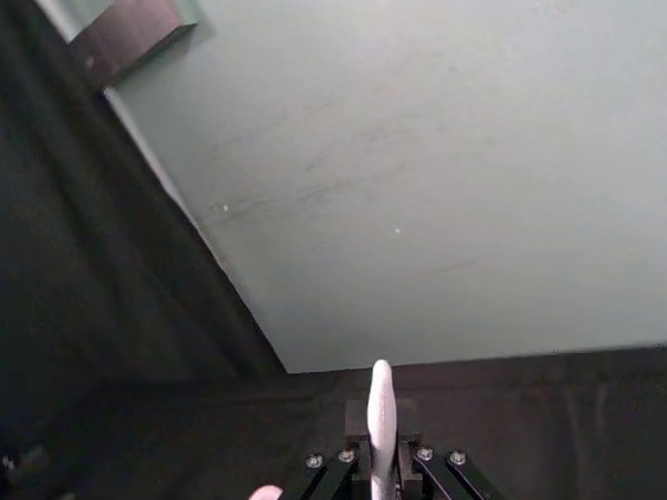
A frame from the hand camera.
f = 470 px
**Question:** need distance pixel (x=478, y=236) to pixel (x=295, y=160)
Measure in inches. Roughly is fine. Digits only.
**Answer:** 13

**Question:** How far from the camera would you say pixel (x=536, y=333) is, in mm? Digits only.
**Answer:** 798

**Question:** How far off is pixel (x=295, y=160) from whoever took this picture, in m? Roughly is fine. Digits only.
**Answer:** 0.82

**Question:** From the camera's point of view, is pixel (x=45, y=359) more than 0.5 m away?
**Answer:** Yes

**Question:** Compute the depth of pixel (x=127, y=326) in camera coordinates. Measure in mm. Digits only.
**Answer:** 954

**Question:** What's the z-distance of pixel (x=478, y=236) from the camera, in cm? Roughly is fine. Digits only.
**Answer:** 75

